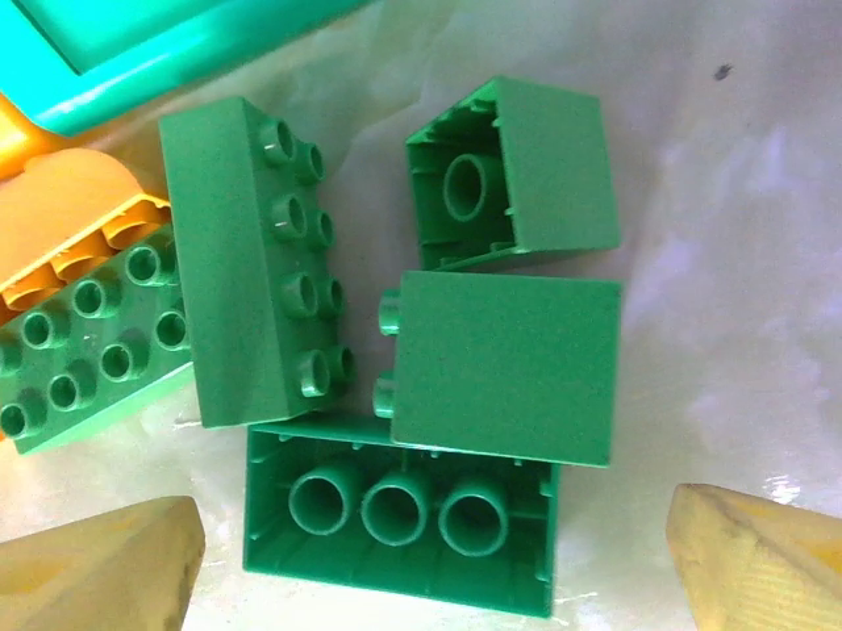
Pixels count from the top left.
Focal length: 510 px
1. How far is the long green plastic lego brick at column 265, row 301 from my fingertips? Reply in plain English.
Straight-line range from the fingertips to the long green plastic lego brick at column 265, row 301: 51 mm.
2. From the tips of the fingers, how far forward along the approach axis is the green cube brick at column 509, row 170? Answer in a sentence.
In the gripper's forward direction, the gap from the tips to the green cube brick at column 509, row 170 measures 22 mm.
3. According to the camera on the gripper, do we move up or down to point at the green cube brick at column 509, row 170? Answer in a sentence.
In the wrist camera frame, the gripper points at the green cube brick at column 509, row 170 by going up.
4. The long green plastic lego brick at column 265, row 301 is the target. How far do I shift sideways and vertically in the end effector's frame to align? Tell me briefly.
You'd move 32 mm to the left and 34 mm up.
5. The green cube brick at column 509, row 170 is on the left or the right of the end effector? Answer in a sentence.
To center on the green cube brick at column 509, row 170, the arm must translate right.
